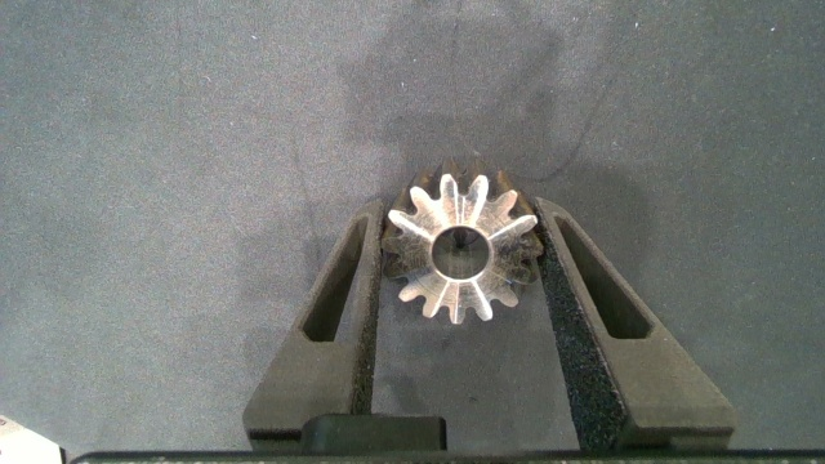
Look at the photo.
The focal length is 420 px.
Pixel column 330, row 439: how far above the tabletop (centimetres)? 8.2
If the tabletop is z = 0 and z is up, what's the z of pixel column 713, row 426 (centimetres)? 7.3
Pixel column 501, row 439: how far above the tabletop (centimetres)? 0.0
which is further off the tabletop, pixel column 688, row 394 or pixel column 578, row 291 pixel column 688, row 394
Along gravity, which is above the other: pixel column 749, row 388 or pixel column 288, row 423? pixel column 288, row 423
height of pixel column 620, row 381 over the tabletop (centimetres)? 6.7
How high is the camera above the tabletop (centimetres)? 12.6
